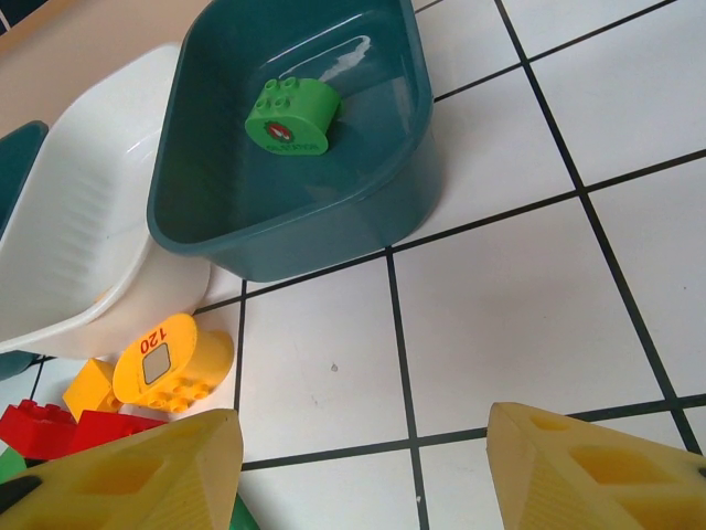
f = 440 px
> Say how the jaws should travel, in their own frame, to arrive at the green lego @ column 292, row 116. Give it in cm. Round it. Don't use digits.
four centimetres to the left, then four centimetres up, then twenty-one centimetres forward
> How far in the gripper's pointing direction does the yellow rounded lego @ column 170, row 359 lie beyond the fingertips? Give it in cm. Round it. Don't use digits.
twelve centimetres
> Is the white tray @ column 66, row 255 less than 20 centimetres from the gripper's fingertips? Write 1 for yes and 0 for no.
0
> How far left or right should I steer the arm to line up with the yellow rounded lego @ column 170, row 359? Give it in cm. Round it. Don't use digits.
ten centimetres to the left
